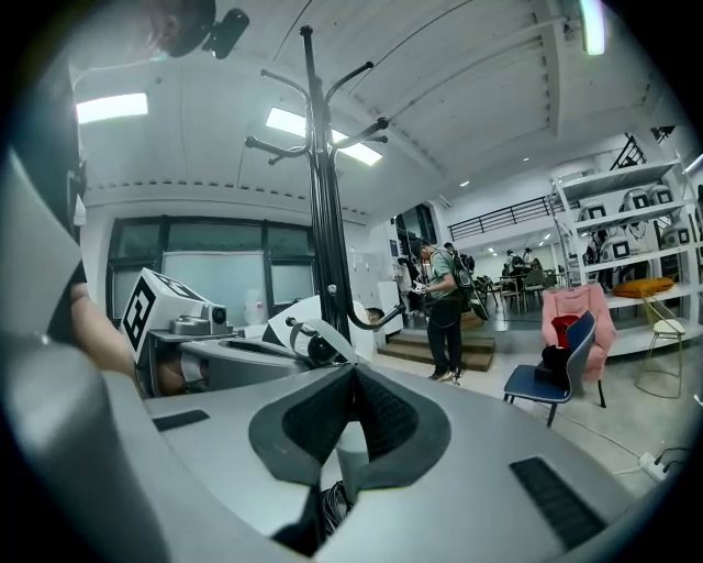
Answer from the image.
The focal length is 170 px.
A string stretched from the spot at (x=478, y=332) to the spot at (x=317, y=147) would measure 3.04 meters.
The 3D distance between the spot at (x=470, y=373) and the spot at (x=300, y=159) comes to 3.40 meters.
The camera is separated from the spot at (x=478, y=332) by 2.24 meters.
Of the pair the spot at (x=470, y=373) and the spot at (x=361, y=243), the one farther out is the spot at (x=361, y=243).
Of the spot at (x=317, y=147) and the spot at (x=399, y=269), the camera is closer to the spot at (x=317, y=147).
